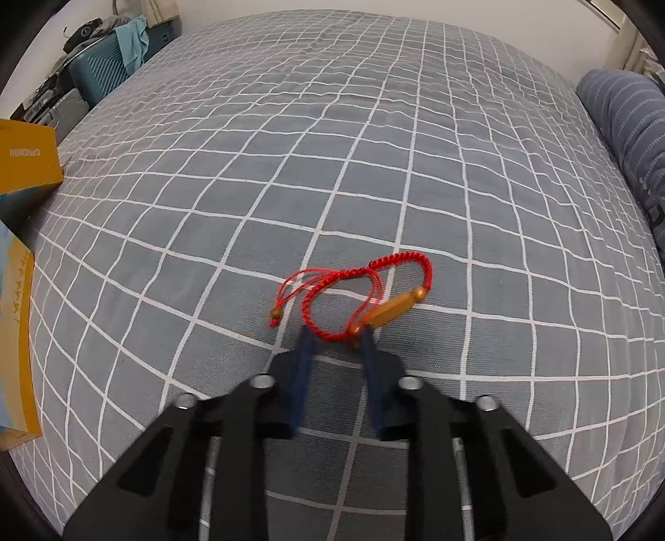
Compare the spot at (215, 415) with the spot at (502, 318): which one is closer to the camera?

Of the spot at (215, 415) and the spot at (502, 318), the shallower in depth is the spot at (215, 415).

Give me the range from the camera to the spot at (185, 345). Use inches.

Looking through the camera, the spot at (185, 345) is about 4.6 inches away.

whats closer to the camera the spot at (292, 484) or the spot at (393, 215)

Comparing how far the spot at (292, 484) and the spot at (393, 215) are from the camera, the nearer is the spot at (292, 484).

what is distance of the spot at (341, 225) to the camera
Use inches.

The spot at (341, 225) appears at a camera distance of 6.4 inches.

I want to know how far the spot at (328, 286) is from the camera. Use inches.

From the viewpoint of this photo, the spot at (328, 286) is 5.5 inches away.

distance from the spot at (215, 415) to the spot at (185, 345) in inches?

The distance separating the spot at (215, 415) and the spot at (185, 345) is roughly 2.8 inches.

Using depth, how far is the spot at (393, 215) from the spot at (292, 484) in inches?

The real-world distance between the spot at (393, 215) and the spot at (292, 484) is approximately 6.6 inches.

